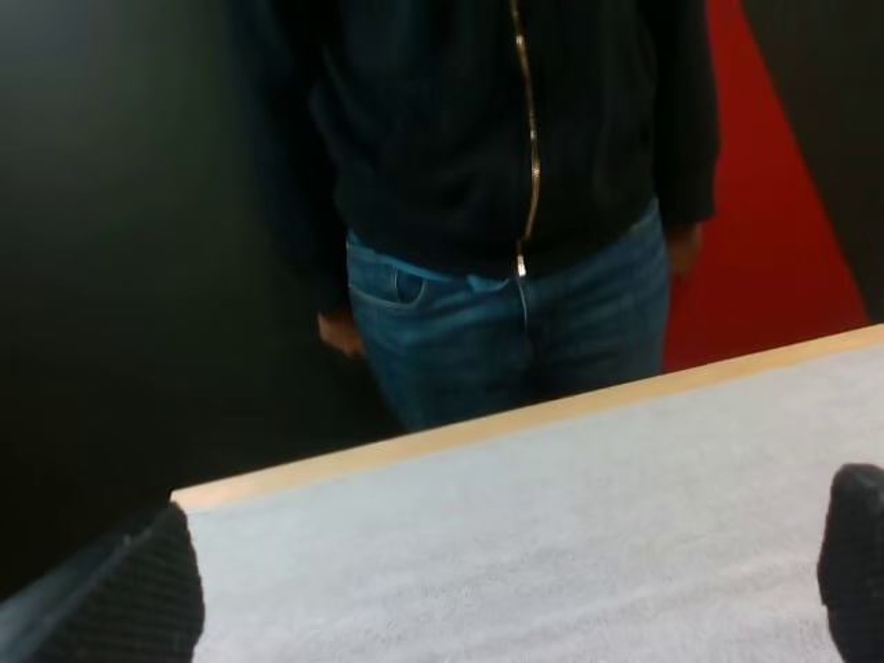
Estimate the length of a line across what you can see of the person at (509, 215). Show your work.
Real size ≈ 50.3 cm
Opposite edges: (268, 215), (710, 215)
Size in the image = 710 - 268 = 442 px
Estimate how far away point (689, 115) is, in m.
0.91
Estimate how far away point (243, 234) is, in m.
1.11
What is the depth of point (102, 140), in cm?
103.2
